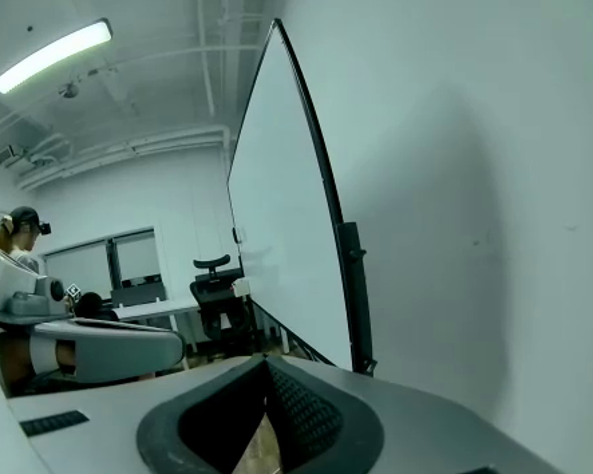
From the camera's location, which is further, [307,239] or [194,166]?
[194,166]

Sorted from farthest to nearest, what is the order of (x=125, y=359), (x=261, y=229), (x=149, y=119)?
1. (x=149, y=119)
2. (x=261, y=229)
3. (x=125, y=359)

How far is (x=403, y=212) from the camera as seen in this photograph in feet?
2.132

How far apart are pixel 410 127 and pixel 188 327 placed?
2.847m

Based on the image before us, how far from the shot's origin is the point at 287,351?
2.022 m

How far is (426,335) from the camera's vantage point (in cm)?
58.1

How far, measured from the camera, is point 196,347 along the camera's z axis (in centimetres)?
222.6

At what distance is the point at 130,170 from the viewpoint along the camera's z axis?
90.30 inches

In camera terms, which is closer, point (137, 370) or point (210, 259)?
point (137, 370)

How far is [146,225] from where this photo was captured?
90.87 inches

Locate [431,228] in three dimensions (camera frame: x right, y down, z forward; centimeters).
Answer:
(40.0, -3.0, 55.9)

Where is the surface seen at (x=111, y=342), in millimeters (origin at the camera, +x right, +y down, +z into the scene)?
(-115, 66, 85)

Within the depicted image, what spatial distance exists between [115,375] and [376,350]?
98.8cm

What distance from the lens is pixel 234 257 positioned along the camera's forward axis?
2632 millimetres

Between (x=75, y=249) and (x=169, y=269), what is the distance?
5.543 feet

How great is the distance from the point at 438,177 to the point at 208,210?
2.622 metres

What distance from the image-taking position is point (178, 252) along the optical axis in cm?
239.8

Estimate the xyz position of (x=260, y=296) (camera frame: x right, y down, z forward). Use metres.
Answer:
(-0.190, 0.321, 1.042)

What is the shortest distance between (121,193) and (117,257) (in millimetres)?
945

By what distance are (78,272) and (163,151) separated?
7.506 ft

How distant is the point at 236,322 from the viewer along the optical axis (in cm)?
186.6

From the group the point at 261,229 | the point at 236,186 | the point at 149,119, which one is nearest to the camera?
the point at 261,229

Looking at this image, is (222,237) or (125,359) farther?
(222,237)
